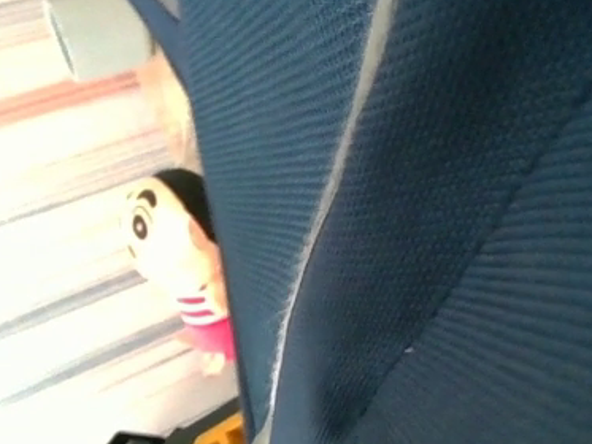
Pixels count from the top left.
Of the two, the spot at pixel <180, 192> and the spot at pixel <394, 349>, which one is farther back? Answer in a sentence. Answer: Comparing how far the spot at pixel <180, 192> and the spot at pixel <394, 349> are from the camera, the farther is the spot at pixel <180, 192>.
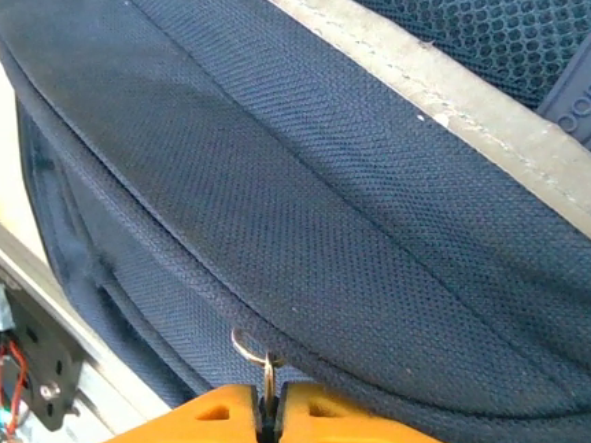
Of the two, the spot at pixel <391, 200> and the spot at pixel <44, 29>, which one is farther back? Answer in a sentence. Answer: Comparing how far the spot at pixel <391, 200> and the spot at pixel <44, 29> are from the camera, the farther is the spot at pixel <44, 29>.
